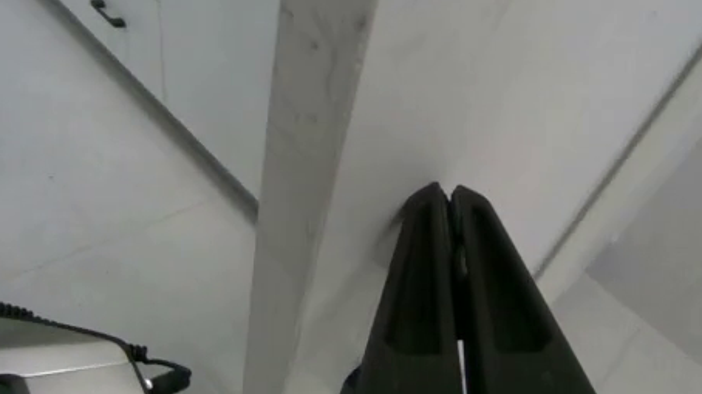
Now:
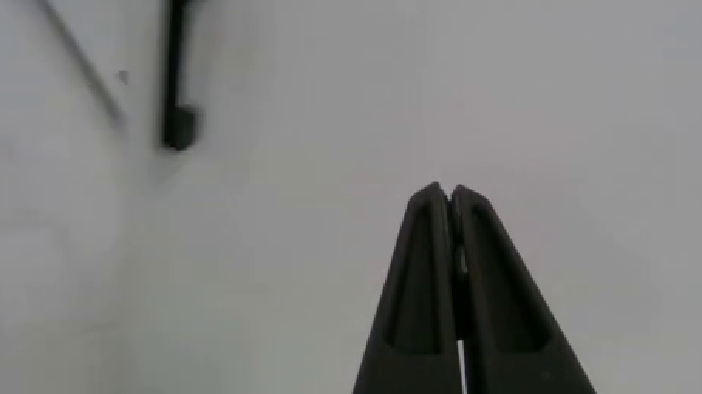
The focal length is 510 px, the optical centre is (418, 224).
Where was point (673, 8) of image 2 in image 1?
out of view
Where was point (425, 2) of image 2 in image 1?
out of view
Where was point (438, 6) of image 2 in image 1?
out of view
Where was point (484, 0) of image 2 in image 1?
out of view
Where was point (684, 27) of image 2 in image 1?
out of view
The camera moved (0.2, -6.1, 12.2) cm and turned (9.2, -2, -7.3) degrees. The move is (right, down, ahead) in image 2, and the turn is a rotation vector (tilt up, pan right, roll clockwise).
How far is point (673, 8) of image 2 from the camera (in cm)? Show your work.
Same point in image 1: out of view, so can't triangulate
Estimated depth ≈ 29.5 cm
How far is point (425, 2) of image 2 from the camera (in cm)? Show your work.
Same point in image 1: out of view, so can't triangulate
Estimated depth ≈ 42.9 cm
